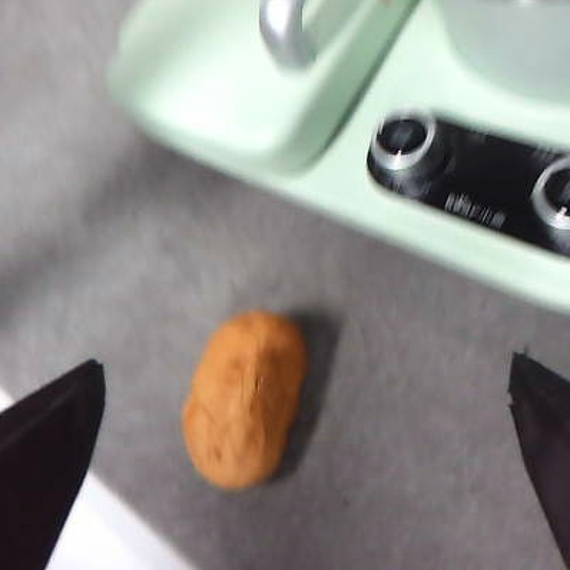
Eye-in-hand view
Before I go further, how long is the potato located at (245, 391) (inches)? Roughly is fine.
4

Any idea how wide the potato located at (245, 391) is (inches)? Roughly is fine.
2

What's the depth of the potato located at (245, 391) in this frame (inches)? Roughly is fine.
13

